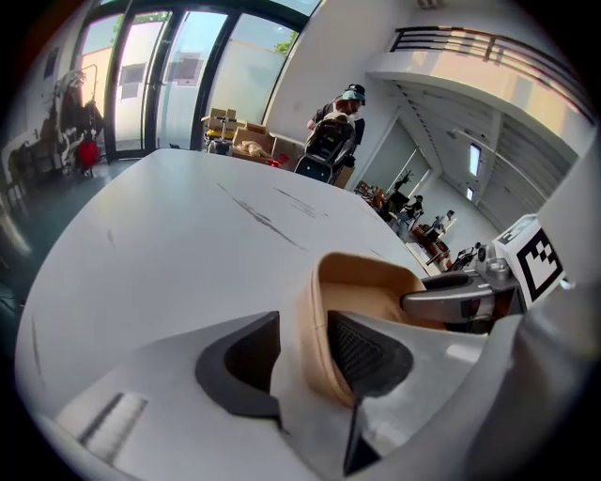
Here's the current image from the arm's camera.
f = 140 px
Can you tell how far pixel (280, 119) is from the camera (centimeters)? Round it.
161
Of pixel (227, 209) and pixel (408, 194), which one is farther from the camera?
pixel (408, 194)
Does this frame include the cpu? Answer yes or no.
No
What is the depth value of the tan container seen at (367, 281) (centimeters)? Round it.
14
